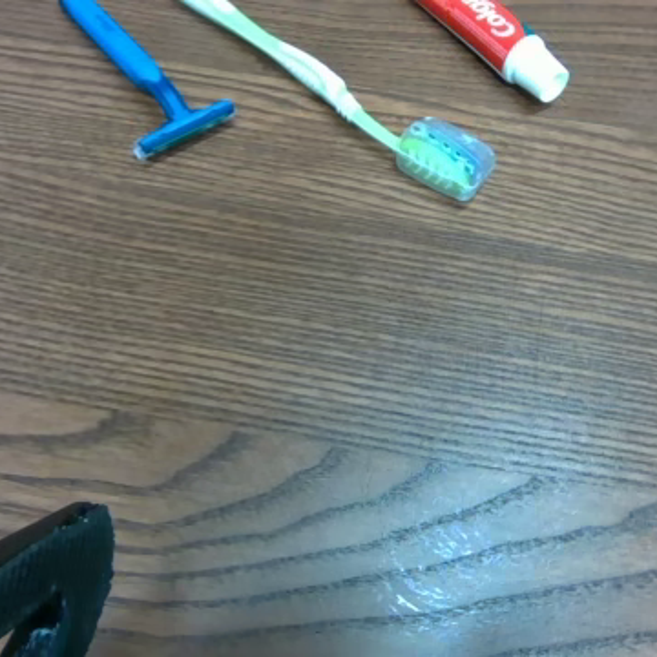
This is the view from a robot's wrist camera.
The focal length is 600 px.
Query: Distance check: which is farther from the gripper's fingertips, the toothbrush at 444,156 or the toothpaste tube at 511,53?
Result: toothpaste tube
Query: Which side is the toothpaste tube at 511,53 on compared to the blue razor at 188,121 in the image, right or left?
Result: right
